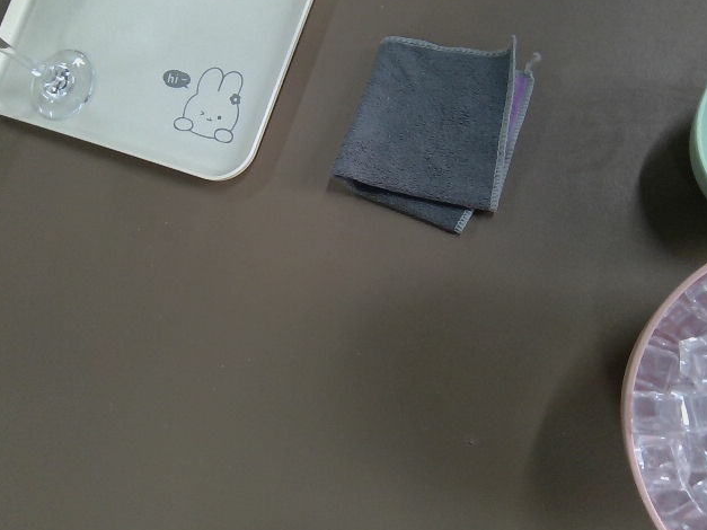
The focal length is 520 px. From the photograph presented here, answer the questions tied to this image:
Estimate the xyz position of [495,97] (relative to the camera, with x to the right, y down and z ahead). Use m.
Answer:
(0.105, -0.124, 0.387)

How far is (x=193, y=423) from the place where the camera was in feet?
1.352

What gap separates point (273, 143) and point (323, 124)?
0.045 m

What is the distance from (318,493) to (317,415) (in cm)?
5.5

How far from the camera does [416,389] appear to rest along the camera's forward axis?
378mm

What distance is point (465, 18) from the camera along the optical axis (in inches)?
16.21

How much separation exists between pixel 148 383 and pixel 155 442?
1.84 inches

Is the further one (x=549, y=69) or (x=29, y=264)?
(x=29, y=264)

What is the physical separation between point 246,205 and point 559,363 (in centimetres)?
26.8

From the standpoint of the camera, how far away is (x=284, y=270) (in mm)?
414

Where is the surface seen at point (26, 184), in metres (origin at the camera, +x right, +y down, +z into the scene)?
(-0.305, -0.075, 0.485)

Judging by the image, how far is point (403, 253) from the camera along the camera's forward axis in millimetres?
395

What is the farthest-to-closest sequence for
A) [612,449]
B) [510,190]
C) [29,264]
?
[29,264] → [510,190] → [612,449]

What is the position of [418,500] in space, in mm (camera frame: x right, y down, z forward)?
(46, 165, 366)

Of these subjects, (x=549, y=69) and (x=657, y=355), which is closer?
(x=657, y=355)

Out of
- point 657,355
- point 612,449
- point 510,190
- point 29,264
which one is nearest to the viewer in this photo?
point 657,355

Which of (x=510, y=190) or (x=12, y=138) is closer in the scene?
(x=510, y=190)

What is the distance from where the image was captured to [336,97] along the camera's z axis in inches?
16.78

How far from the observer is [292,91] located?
0.436 meters

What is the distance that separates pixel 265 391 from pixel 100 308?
6.55 inches

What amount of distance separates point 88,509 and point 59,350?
0.134 metres

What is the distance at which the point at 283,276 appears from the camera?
0.414 metres

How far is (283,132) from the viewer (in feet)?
1.419
